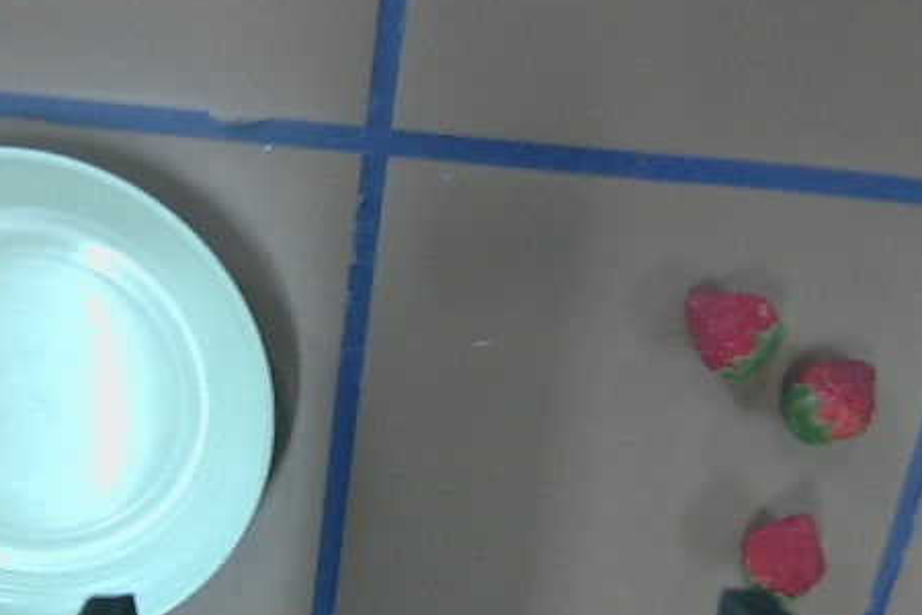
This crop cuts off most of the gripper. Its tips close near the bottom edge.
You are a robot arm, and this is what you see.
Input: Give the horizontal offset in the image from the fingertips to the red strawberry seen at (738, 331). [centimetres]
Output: right by 12.3cm
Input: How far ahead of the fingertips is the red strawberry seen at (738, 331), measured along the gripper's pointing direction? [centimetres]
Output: about 20.1cm
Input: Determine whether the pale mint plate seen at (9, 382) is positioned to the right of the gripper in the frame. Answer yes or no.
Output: no
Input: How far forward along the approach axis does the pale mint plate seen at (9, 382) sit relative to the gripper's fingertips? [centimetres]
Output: about 21.7cm
